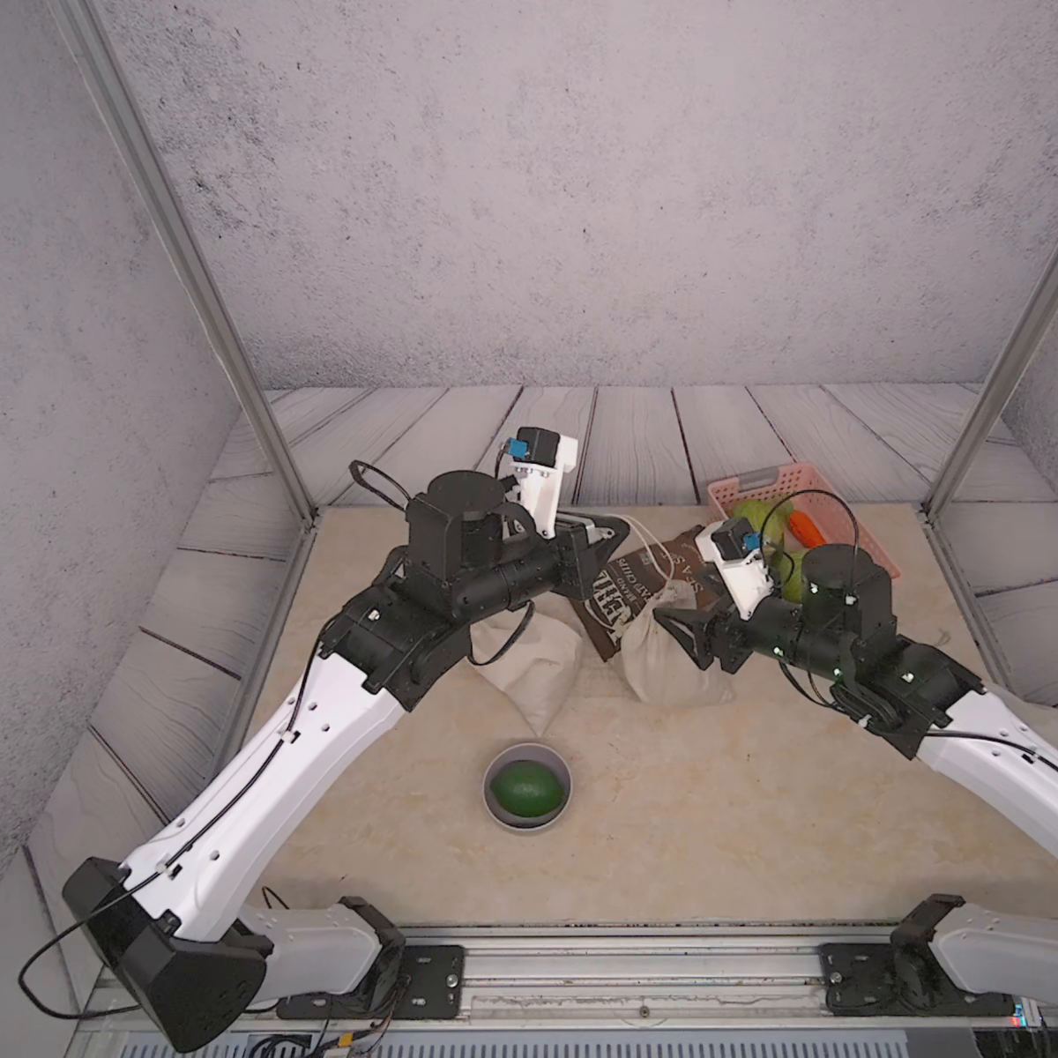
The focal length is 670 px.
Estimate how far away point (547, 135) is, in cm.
81.2
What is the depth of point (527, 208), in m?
0.874
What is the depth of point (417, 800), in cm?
88.8
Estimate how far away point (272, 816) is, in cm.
41.4
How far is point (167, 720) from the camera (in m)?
0.862
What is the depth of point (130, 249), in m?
0.806
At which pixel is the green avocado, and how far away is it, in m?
(531, 788), 0.827 m
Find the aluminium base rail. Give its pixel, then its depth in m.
(666, 976), 0.758 m
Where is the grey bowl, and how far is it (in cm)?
(531, 786), 82.7 cm
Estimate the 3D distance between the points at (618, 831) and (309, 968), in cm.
41.4
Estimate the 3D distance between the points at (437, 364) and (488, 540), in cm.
65.6
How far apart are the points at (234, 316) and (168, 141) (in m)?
0.227
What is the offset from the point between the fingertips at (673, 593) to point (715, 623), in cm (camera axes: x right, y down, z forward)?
2.7, 2.3, -9.6
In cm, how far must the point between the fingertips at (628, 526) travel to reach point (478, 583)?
17.9
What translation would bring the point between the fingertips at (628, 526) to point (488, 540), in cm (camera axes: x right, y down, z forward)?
-11.3, 1.6, -15.3
